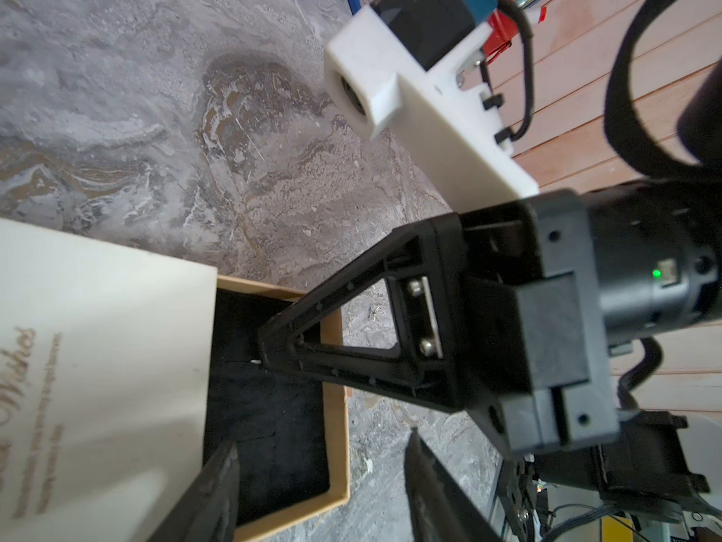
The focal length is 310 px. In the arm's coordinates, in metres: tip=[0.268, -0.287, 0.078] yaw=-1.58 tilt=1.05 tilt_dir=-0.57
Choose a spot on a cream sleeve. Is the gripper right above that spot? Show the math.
Cream sleeve: at (60, 351)
Where the gripper would land: (228, 433)
Error right in the picture ≈ -0.068 m
Error up in the picture ≈ 0.024 m
Picture right, in the arm's axes = (cos(yaw), sin(yaw)) = (cos(-1.58), sin(-1.58)) = (-0.009, -1.000)
Picture up, in the arm's axes = (-sin(yaw), cos(yaw)) = (1.000, -0.009)
Move = error right · picture right + error up · picture up = -0.068 · (-0.009, -1.000) + 0.024 · (1.000, -0.009) = (0.025, 0.068) m
New position = tip + move = (0.268, -0.287) + (0.025, 0.068) = (0.293, -0.219) m
Length of the move = √(0.025² + 0.068²) = 0.072 m
Lined up (within 0.02 m)? 0.072 ≥ 0.02, so no
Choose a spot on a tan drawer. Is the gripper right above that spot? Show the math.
Tan drawer: at (334, 421)
Where the gripper would land: (228, 433)
Error right in the picture ≈ 0.043 m
Error up in the picture ≈ 0.003 m
Picture right, in the arm's axes = (cos(yaw), sin(yaw)) = (cos(-1.58), sin(-1.58)) = (-0.009, -1.000)
Picture up, in the arm's axes = (-sin(yaw), cos(yaw)) = (1.000, -0.009)
Move = error right · picture right + error up · picture up = 0.043 · (-0.009, -1.000) + 0.003 · (1.000, -0.009) = (0.003, -0.043) m
New position = tip + move = (0.268, -0.287) + (0.003, -0.043) = (0.271, -0.330) m
Length of the move = √(0.003² + (-0.043)²) = 0.043 m
Lined up (within 0.02 m)? 0.043 ≥ 0.02, so no
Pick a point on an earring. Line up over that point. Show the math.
Earring: at (255, 362)
Where the gripper would land: (228, 433)
Error right in the picture ≈ -0.001 m
Error up in the picture ≈ 0.028 m
Picture right, in the arm's axes = (cos(yaw), sin(yaw)) = (cos(-1.58), sin(-1.58)) = (-0.009, -1.000)
Picture up, in the arm's axes = (-sin(yaw), cos(yaw)) = (1.000, -0.009)
Move = error right · picture right + error up · picture up = -0.001 · (-0.009, -1.000) + 0.028 · (1.000, -0.009) = (0.028, 0.001) m
New position = tip + move = (0.268, -0.287) + (0.028, 0.001) = (0.296, -0.286) m
Length of the move = √(0.028² + 0.001²) = 0.028 m
Lined up before moving (within 0.02 m)? 0.028 ≥ 0.02, so no
